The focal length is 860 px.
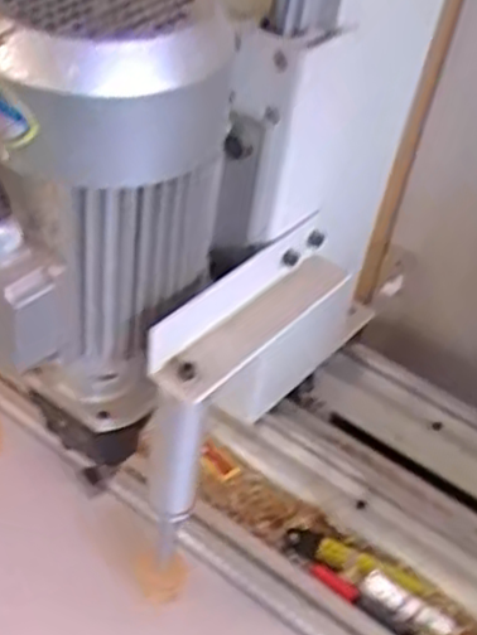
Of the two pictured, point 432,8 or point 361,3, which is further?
point 432,8

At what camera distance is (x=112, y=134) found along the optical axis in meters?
0.477

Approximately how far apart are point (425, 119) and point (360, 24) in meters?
0.369

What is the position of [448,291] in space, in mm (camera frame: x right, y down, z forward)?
(241, -26, 1047)

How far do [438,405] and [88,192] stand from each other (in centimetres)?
52.8

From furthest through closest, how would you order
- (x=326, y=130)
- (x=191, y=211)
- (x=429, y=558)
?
(x=429, y=558) > (x=326, y=130) > (x=191, y=211)

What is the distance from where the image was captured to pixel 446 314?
41.71 inches

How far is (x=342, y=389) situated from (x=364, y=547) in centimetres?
19.3

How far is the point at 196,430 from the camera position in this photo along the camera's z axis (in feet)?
1.868

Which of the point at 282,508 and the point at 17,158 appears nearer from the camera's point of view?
the point at 17,158

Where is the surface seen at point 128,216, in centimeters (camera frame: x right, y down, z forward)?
(-6.4, -5.8, 50.9)

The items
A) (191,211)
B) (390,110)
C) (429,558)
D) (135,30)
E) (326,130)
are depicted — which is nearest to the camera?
(135,30)

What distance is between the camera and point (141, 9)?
506 millimetres

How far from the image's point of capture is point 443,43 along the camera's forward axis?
35.04 inches

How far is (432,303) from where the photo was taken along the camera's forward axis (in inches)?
41.51

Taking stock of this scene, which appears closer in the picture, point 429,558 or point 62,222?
point 62,222

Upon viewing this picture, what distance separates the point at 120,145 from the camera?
48.7cm

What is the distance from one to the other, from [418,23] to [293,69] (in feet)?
0.474

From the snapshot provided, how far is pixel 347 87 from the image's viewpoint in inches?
24.35

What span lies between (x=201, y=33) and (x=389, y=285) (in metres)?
0.616

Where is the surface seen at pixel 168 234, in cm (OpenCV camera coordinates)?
(-4.4, -5.0, 54.5)

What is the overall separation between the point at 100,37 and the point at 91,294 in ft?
0.492

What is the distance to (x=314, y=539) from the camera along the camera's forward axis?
0.776 metres
